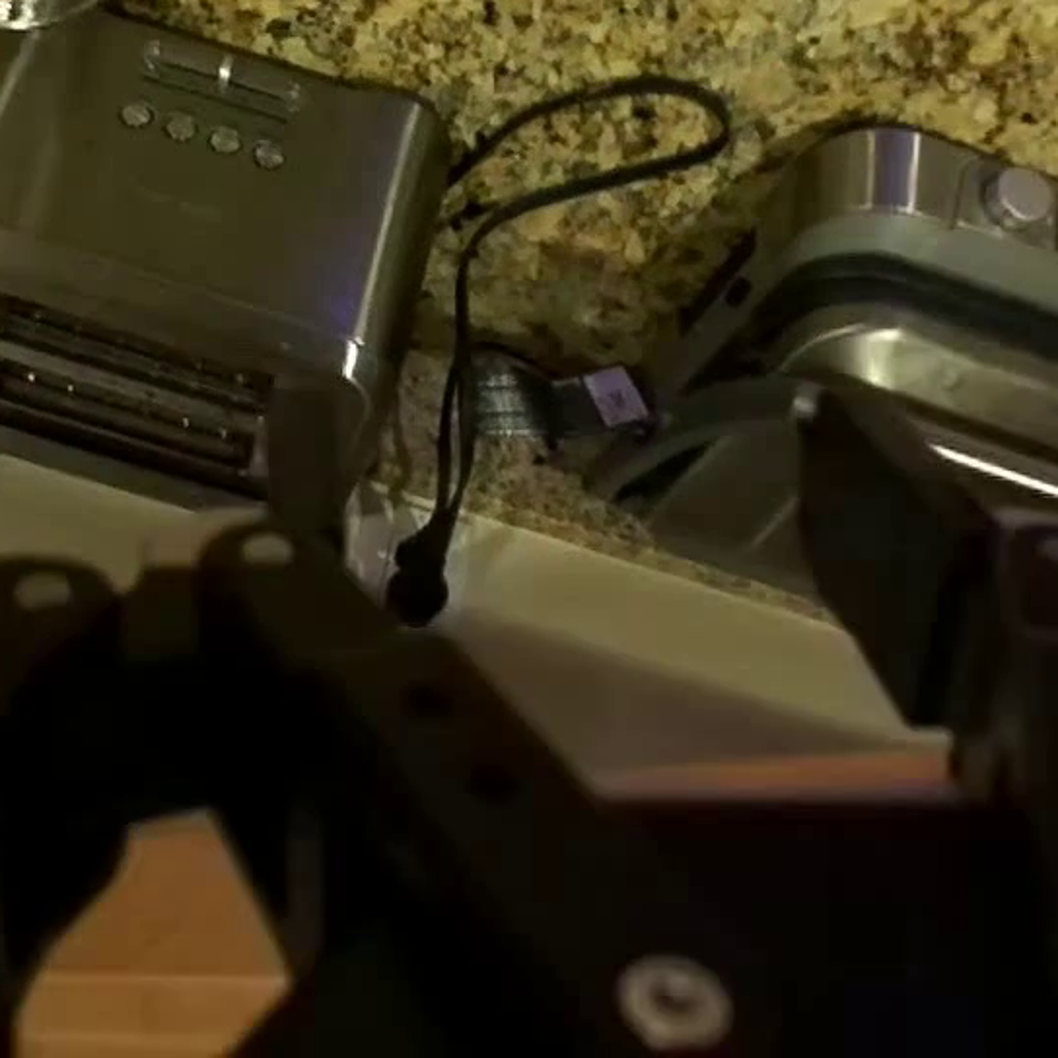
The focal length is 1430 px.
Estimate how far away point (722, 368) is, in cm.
76.8
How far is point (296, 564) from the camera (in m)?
0.123
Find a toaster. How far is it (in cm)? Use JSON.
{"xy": [164, 218], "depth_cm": 69.3}
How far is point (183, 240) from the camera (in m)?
0.690
